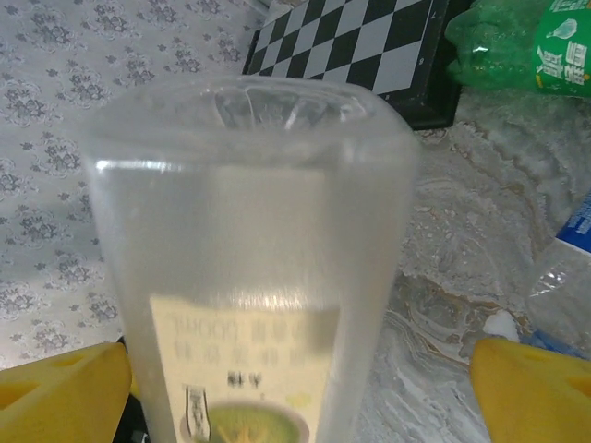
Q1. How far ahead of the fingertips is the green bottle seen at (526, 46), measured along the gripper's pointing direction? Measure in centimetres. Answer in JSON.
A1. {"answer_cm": 15.6}

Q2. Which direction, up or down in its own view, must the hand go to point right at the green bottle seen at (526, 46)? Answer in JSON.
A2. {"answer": "up"}

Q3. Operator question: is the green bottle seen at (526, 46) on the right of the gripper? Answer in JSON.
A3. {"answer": true}

